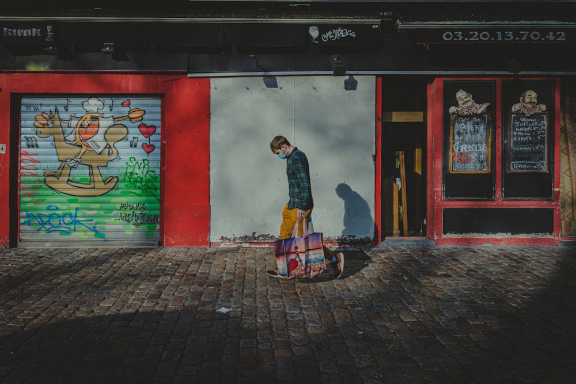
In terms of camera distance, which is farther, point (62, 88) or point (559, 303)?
point (62, 88)

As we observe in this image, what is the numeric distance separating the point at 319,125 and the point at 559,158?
4.52 meters

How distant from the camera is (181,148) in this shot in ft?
25.9

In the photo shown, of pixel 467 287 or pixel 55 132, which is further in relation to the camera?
pixel 55 132

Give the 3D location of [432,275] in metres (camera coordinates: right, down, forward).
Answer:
(2.05, 1.18, 6.08)

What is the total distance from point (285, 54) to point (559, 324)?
5.92 meters

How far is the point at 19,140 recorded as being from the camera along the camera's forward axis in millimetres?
7945

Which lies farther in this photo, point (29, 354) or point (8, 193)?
point (8, 193)

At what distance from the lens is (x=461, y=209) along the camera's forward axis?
7.95m

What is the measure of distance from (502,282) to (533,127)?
12.2ft

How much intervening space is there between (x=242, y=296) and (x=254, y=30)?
190 inches

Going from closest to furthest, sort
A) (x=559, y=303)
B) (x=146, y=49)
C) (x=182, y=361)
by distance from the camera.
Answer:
(x=182, y=361) < (x=559, y=303) < (x=146, y=49)

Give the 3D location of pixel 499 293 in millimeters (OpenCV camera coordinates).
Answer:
(2587, 1242, 5254)

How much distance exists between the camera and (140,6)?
775 cm

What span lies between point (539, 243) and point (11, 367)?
8305mm

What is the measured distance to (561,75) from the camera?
26.2 feet

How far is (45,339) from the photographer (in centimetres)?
387

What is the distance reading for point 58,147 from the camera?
796 centimetres

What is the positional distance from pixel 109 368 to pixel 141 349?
373 mm

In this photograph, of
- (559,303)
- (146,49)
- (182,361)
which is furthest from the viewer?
(146,49)

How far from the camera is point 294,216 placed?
5793 mm

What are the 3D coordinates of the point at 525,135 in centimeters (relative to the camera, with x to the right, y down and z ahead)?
(443, -106, 799)

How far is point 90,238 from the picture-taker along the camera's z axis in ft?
26.2
